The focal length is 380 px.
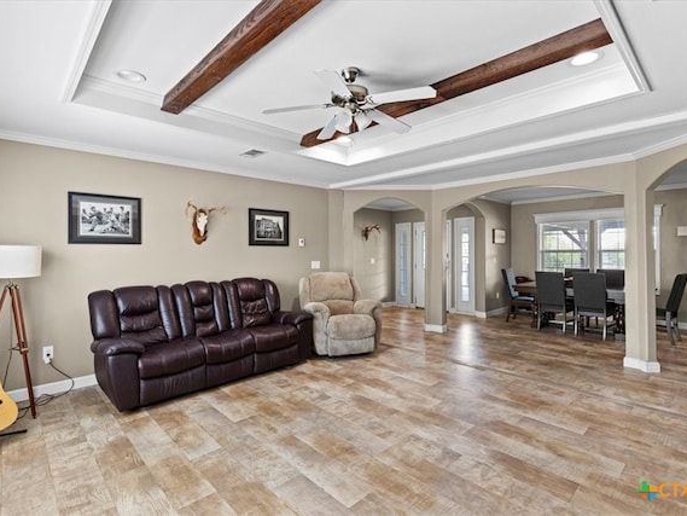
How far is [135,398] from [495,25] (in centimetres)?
381

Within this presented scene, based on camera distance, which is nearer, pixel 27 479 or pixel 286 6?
pixel 286 6

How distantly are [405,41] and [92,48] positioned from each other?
6.03 ft

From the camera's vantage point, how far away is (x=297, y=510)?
6.59 ft

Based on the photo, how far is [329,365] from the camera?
451 centimetres

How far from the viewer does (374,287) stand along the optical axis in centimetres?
890

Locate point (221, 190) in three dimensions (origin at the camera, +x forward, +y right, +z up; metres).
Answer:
(4.91, -1.57, 0.88)

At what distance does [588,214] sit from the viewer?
278 inches

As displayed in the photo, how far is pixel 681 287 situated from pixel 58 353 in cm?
768

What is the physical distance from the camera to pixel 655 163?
3.85 meters

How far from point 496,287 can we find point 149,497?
7358 mm

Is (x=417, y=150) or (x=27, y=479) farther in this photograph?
(x=417, y=150)

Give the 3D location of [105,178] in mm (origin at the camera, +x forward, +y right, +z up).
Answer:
(4046, -2510, 843)

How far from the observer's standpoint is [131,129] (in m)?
3.42

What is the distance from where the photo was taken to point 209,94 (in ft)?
10.1

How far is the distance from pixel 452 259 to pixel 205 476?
6.89 m

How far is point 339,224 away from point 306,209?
2.21 ft

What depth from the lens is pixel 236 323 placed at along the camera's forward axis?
445 centimetres

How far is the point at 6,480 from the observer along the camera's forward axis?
7.69ft

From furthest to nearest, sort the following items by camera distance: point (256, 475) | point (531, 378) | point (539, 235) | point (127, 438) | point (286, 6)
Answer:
point (539, 235)
point (531, 378)
point (127, 438)
point (256, 475)
point (286, 6)

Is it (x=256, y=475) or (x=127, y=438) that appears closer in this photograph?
(x=256, y=475)

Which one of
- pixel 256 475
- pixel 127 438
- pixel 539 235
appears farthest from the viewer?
pixel 539 235

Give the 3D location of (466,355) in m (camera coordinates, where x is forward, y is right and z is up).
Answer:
(4.81, 1.60, -1.26)
